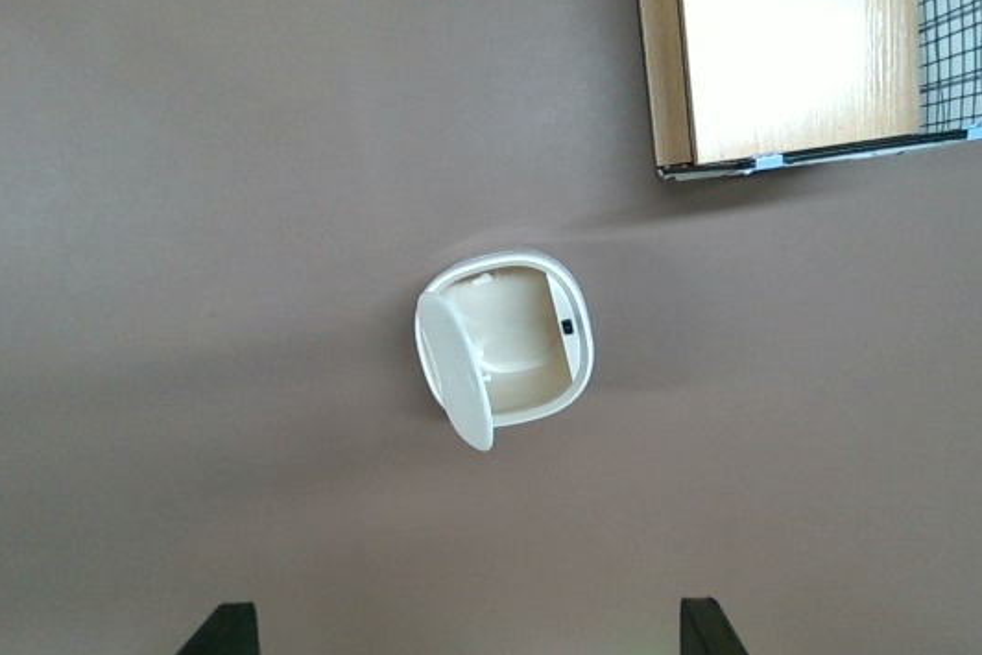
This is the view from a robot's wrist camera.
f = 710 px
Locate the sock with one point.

Not in frame

Find the lid. Give the pixel, then the depth in mm.

column 453, row 375, 549 mm

